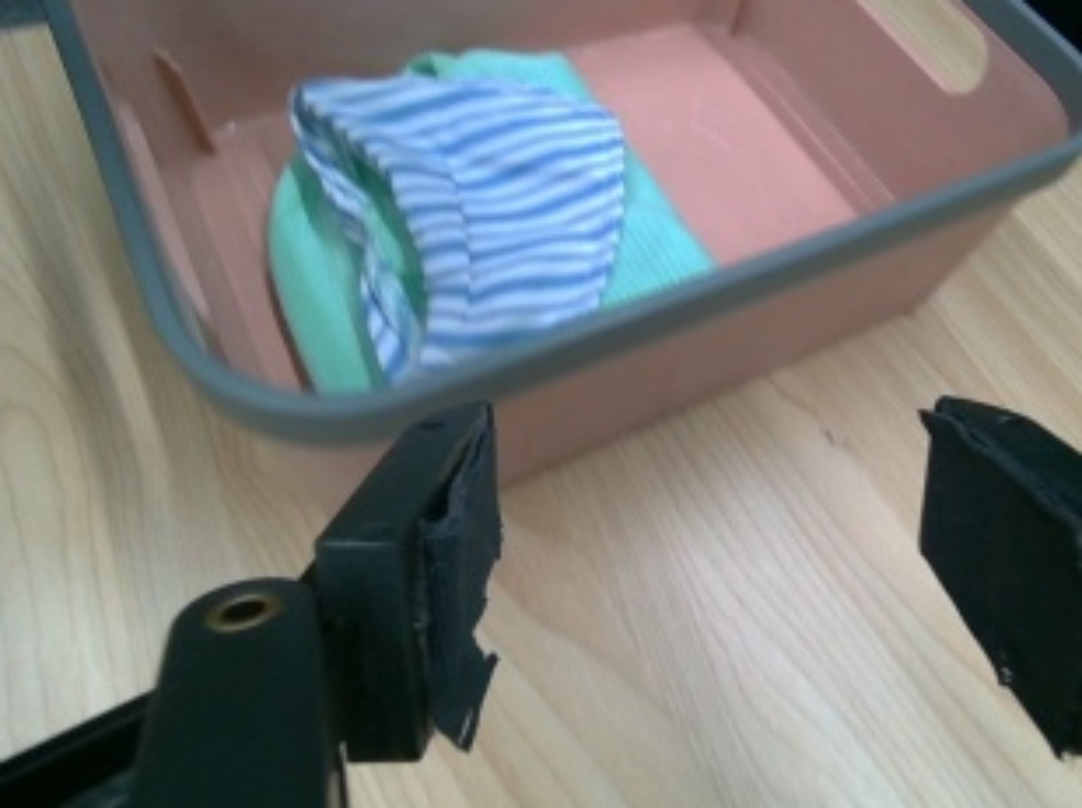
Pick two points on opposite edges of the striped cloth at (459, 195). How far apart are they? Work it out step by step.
Physical span ≈ 10.0 cm
Opposite edges: (345, 235), (623, 138)
Apparent span = √((623 − 345)² + (235 − 138)²) = 294 px
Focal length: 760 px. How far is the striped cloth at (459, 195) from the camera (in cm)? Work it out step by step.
Depth = focal length × physical span / apparent span = 760 × 10.0 / 294 = 25.9 cm
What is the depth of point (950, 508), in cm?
9.2
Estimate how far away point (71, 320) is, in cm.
24.1
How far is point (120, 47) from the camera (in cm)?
22.7
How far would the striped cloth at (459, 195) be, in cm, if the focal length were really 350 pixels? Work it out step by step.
Depth = focal length × physical span / apparent span = 350 × 10.0 / 294 = 11.9 cm
